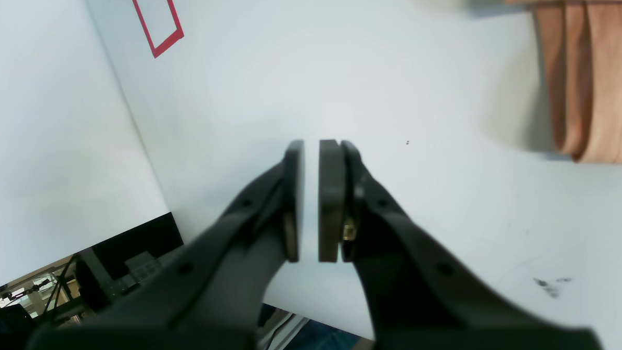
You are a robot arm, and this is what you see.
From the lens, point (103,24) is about 43.6 cm away.
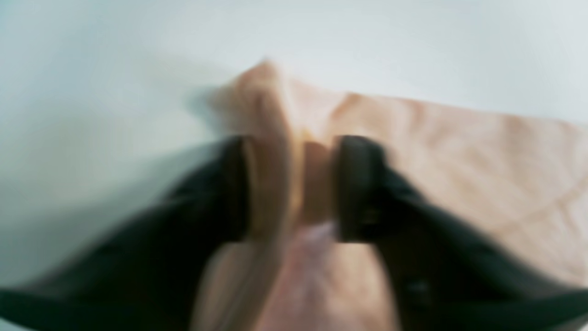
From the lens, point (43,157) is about 11.3 cm away.
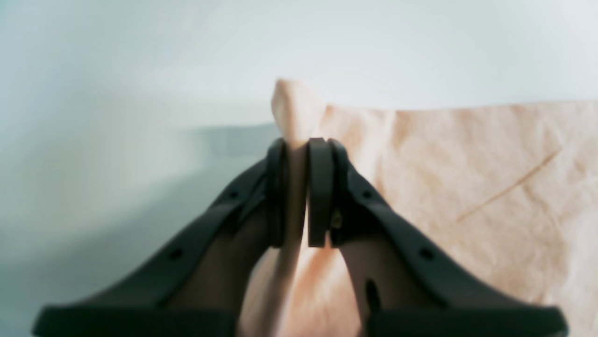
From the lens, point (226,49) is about 17.4 cm away.
